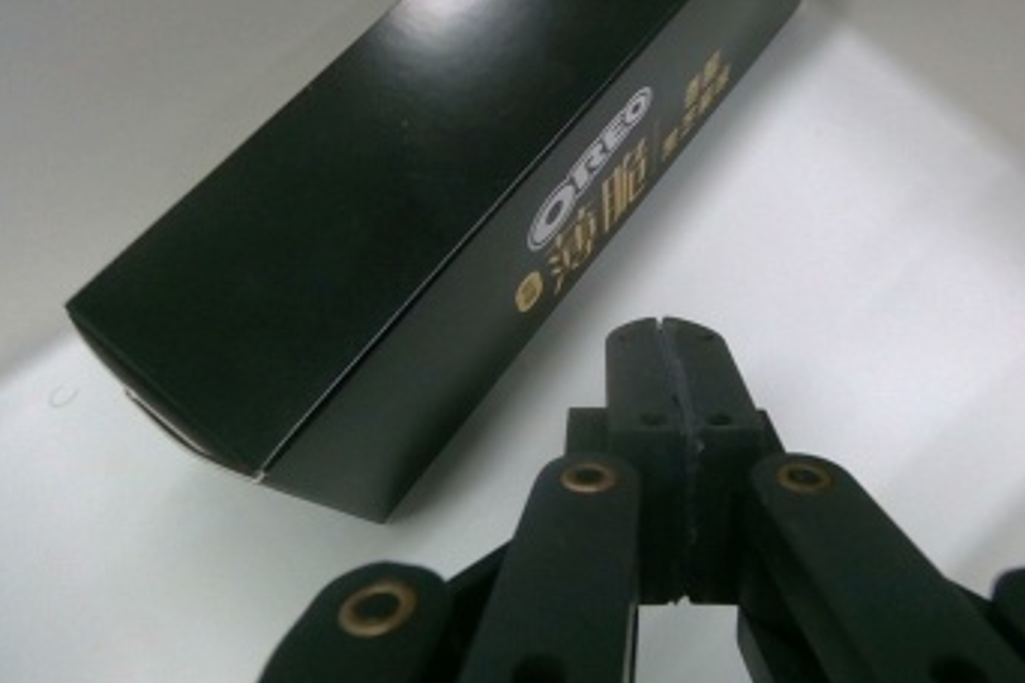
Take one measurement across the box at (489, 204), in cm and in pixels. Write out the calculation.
Actual size ≈ 6.8 cm
Opposite edges: (325, 71), (579, 277)
Size in pixels = sqrt((579 - 325)^2 + (277 - 71)^2) = 327 px
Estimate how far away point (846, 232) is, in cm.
16.8
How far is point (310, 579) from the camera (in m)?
0.140
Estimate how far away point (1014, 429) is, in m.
0.147
